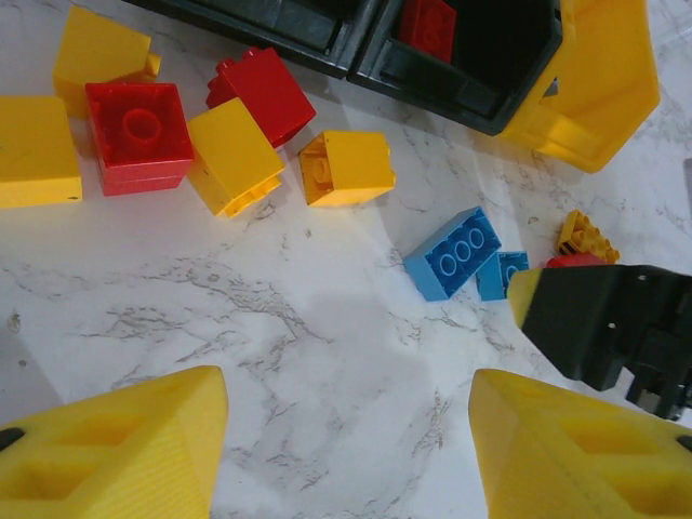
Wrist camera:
Knock the red lego @ (261, 80) into the yellow brick @ (39, 170): which way does the yellow brick @ (39, 170) go on camera, right or left? Left.
Which side of the red lego @ (261, 80) needs a block so the yellow brick @ (39, 170) can't slide sideways into it, left or right, from the camera's view? Left.
Counting pixel rows from the top of the image, which of the yellow brick @ (39, 170) or the red lego @ (261, 80) has the lower row index? The red lego.
